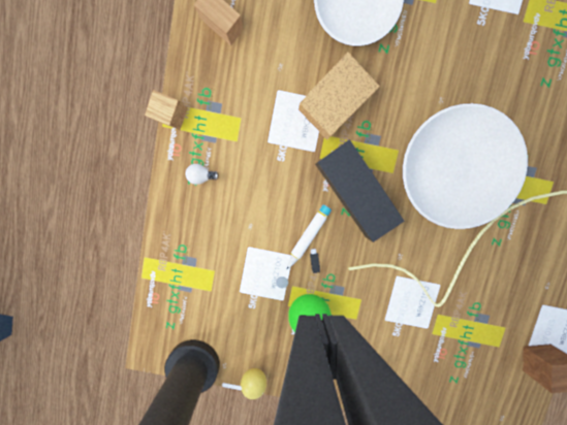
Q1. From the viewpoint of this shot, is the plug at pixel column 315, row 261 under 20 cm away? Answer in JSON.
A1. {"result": false}

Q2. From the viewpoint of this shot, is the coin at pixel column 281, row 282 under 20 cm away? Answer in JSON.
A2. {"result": false}

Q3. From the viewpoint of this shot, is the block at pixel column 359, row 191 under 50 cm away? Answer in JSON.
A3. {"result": true}

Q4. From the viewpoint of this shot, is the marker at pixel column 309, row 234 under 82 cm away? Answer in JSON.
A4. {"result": true}

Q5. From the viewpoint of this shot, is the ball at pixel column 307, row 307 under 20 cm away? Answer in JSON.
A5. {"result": false}

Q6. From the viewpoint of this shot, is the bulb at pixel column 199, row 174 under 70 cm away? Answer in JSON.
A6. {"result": true}

